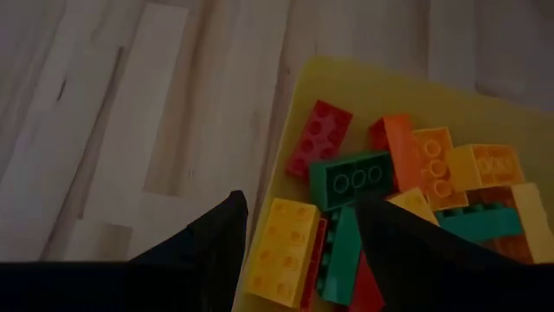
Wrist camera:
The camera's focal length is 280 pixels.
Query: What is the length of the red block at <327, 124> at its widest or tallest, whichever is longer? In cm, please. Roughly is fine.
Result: 6cm
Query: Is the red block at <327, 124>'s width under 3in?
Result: yes
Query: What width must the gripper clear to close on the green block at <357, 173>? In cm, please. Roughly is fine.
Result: 3cm
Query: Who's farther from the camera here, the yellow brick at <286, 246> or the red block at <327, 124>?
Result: the red block
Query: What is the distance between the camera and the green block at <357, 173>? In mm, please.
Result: 204mm
